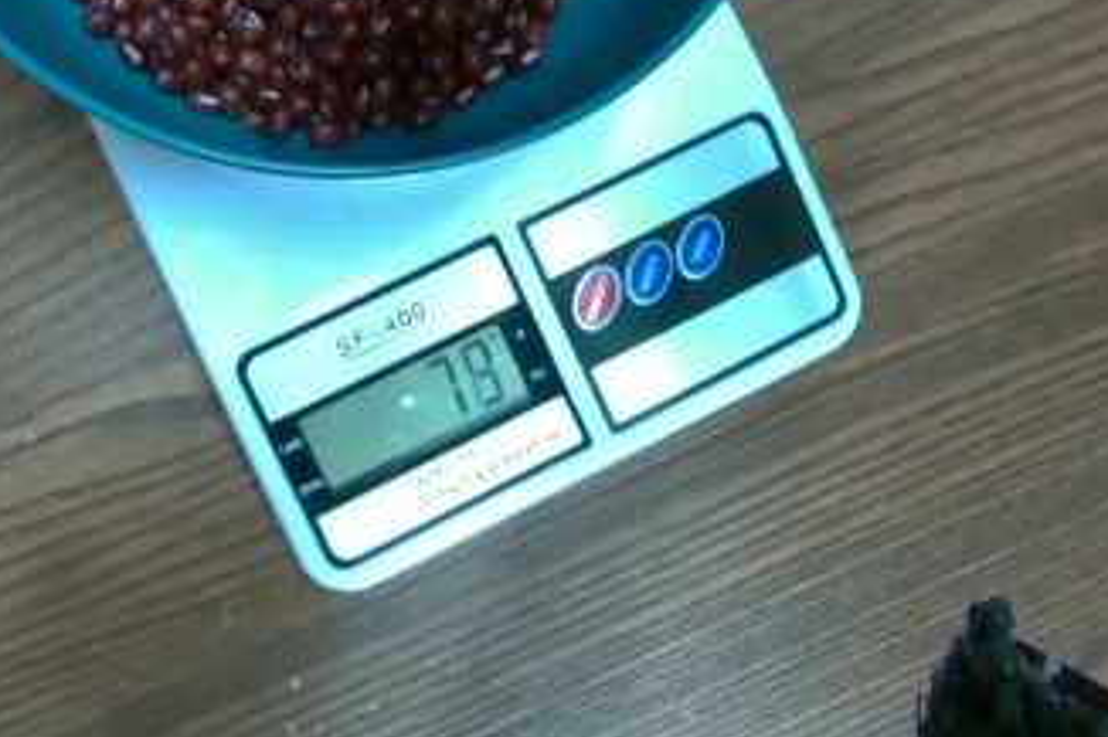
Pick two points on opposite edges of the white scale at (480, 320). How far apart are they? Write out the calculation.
Real size ≈ 15.0 cm
Edge pixels: (209, 367), (776, 104)
Apparent size = √((776 − 209)² + (367 − 104)²) = 625 px
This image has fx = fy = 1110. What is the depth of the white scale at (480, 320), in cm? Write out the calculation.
Depth = focal length × real size / apparent size = 1110 × 15.0 / 625 = 26.6 cm
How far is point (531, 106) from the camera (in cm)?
22.8
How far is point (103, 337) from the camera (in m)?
0.27
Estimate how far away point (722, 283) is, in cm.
26.9
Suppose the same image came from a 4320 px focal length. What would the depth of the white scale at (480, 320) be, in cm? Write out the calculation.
Depth = focal length × real size / apparent size = 4320 × 15.0 / 625 = 103.7 cm
